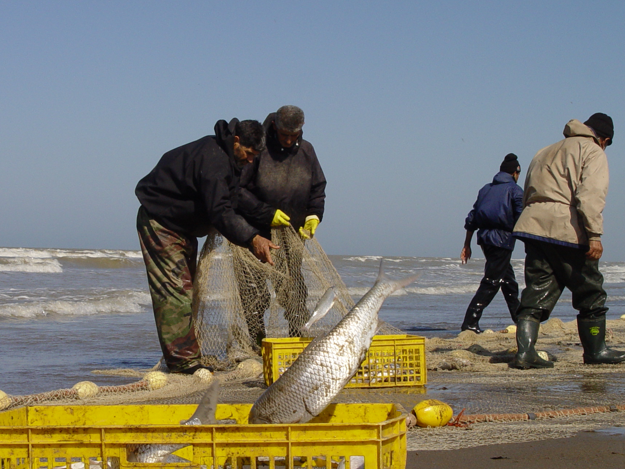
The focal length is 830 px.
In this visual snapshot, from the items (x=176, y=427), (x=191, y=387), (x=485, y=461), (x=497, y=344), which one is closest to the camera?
(x=176, y=427)

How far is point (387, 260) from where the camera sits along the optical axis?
5053 centimetres

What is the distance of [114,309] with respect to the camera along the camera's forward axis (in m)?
16.5

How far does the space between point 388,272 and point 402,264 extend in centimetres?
712

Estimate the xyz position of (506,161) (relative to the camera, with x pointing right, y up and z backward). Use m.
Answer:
(2.36, 0.89, -10.15)

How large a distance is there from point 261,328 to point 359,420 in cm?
445

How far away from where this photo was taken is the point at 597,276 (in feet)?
22.5

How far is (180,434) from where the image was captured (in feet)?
7.39

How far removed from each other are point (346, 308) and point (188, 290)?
1252 millimetres

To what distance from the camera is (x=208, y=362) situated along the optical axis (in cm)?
689

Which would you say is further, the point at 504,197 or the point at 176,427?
the point at 504,197

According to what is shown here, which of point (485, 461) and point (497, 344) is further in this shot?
point (497, 344)

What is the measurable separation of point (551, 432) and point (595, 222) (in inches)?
113

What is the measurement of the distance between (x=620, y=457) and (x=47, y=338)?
8886 millimetres

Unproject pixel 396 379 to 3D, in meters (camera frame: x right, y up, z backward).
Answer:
(0.60, -1.04, -5.94)

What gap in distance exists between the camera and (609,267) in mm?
62259

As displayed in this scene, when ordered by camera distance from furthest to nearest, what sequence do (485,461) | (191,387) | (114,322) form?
(114,322)
(191,387)
(485,461)

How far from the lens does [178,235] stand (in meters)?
6.48

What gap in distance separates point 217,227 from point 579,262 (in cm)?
299

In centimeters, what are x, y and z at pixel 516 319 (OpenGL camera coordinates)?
(173, -72, -705)

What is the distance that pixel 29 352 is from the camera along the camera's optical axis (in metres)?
9.30

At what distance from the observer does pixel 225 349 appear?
23.6ft

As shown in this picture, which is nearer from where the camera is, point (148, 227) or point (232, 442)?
point (232, 442)
